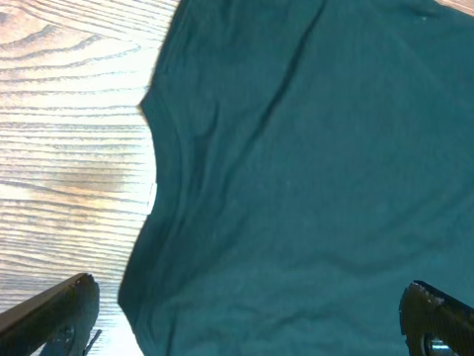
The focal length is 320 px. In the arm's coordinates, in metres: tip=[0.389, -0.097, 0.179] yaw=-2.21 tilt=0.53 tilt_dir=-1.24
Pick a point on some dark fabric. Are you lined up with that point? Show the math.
Dark fabric: at (356, 118)
Going straight down, the gripper lands at: (181, 213)
Offset right in the image ≈ 0.170 m
Offset up in the image ≈ 0.090 m
Image right, in the arm's axes = (cos(yaw), sin(yaw)) = (cos(-2.21), sin(-2.21)) = (-0.597, -0.803)
Image up, in the arm's axes = (-sin(yaw), cos(yaw)) = (0.803, -0.597)
Move = offset right · image right + offset up · image up = 0.170 · (-0.597, -0.803) + 0.090 · (0.803, -0.597) = (-0.029, -0.190) m
Goal = tip + move = (0.389, -0.097) + (-0.029, -0.190) = (0.360, -0.287) m
Length of the move = √((-0.029)² + (-0.190)²) = 0.192 m
Lined up (within 0.02 m)? 0.192 ≥ 0.02, so no
